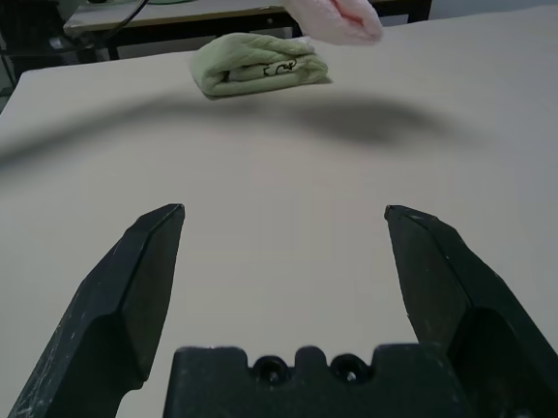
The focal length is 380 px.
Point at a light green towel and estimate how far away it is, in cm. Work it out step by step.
Position in the image: (239, 64)
Endpoints: (190, 70), (315, 54)
Apparent size = √((315 - 190)² + (70 - 54)²) = 126 px
Physical size ≈ 17.2 cm
Depth = focal length × physical size / apparent size = 380 × 17.2 / 126 = 51.9 cm
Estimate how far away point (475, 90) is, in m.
0.479
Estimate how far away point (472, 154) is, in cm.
34.0
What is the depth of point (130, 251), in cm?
9.0
